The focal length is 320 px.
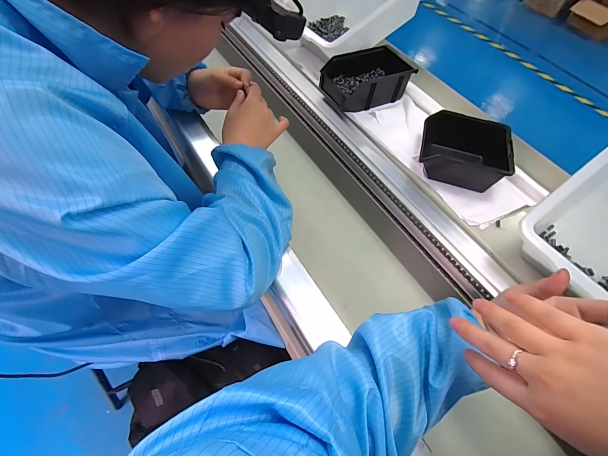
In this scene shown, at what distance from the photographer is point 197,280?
31.3cm

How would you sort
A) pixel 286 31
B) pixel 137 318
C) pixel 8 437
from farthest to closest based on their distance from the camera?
pixel 8 437 > pixel 137 318 > pixel 286 31

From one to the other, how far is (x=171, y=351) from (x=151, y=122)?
378 millimetres

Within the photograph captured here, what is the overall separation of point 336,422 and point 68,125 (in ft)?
0.97

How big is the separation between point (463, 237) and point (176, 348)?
0.50 m

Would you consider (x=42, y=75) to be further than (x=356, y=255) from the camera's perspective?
No

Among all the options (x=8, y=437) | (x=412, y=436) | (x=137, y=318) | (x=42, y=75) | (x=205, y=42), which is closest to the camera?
(x=42, y=75)

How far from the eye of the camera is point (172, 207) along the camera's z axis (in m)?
0.31

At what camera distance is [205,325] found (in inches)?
21.61

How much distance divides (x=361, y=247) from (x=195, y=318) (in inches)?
12.58

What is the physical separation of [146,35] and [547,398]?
1.450 feet

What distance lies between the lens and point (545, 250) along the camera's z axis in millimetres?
381

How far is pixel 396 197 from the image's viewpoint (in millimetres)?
522

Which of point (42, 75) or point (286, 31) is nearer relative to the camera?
point (42, 75)

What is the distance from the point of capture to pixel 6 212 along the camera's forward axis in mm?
235

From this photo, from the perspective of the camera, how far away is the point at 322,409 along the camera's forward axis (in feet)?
0.74

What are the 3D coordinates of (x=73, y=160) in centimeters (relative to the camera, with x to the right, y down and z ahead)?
(-17.4, -5.1, 24.1)

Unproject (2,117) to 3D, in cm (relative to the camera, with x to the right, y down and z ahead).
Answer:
(-20.5, -7.5, 21.8)

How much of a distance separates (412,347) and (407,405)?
0.05 meters

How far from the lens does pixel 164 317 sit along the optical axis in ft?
1.77

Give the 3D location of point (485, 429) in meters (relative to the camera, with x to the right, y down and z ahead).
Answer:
(0.247, 0.274, 0.437)

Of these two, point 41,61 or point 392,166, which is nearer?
point 41,61

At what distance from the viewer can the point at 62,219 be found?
232mm
